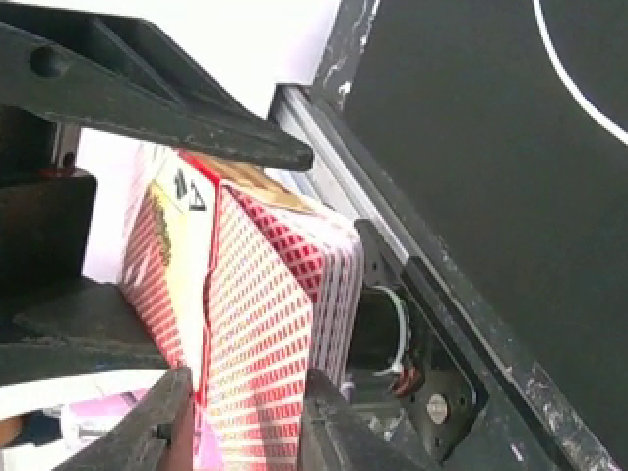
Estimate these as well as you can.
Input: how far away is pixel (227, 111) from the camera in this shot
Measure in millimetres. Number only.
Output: 233
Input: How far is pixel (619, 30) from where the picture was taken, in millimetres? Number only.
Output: 408
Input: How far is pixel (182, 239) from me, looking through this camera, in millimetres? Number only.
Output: 215
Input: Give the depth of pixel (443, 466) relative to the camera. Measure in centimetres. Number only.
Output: 52.2
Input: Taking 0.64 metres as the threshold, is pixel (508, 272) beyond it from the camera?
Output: no
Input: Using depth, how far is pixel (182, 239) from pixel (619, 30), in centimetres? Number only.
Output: 29.0
